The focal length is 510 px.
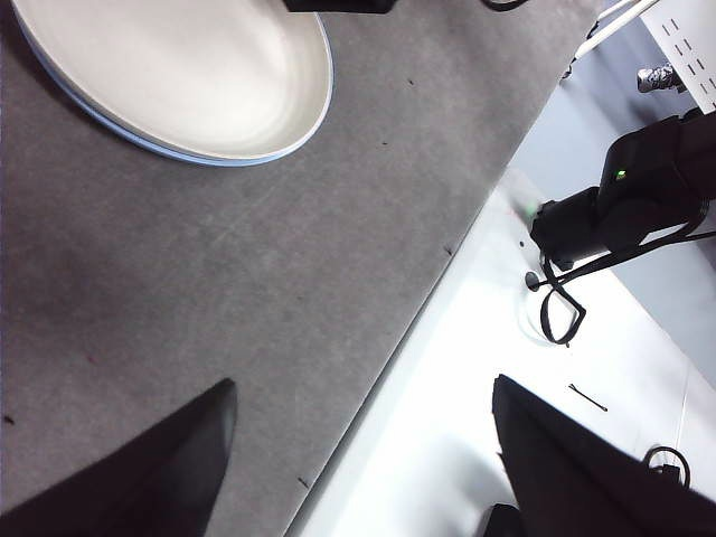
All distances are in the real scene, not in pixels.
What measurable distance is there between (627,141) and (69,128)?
416 mm

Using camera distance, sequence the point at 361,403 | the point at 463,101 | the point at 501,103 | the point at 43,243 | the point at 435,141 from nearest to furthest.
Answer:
the point at 43,243, the point at 361,403, the point at 435,141, the point at 463,101, the point at 501,103

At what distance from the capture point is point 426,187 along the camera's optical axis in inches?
17.34

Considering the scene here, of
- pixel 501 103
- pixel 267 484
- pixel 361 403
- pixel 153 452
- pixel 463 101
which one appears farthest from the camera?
pixel 501 103

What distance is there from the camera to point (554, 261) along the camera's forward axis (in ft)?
1.656

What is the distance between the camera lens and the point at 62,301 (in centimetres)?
26.5

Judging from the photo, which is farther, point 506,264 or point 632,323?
point 632,323

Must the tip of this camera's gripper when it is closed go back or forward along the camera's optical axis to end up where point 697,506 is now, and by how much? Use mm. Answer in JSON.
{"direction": "back", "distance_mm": 53}

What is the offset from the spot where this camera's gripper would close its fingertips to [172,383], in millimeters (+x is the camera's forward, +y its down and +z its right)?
(161, 34, -109)

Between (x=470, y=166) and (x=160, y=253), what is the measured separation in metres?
0.298

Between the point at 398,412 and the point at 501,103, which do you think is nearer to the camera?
the point at 398,412

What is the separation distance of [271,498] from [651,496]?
264 mm

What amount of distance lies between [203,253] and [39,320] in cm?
9.3

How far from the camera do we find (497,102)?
0.534 meters

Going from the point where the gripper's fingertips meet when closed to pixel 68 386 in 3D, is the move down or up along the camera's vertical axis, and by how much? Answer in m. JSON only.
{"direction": "down", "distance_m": 0.029}

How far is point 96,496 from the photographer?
75 mm

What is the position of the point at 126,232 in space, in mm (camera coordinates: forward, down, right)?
(293, -21, -137)

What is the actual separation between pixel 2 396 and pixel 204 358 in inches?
3.78

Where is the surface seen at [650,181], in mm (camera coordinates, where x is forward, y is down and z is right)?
(403, -69, 224)

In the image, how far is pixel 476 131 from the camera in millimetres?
499

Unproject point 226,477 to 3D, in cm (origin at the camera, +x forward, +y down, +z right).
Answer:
(28.6, 11.7, -7.8)

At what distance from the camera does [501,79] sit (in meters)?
0.549

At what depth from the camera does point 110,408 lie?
0.264m

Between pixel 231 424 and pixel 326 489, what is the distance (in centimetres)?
22.6

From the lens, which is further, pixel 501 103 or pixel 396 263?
pixel 501 103

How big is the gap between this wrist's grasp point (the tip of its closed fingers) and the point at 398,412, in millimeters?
254

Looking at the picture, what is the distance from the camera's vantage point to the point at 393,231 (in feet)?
1.332
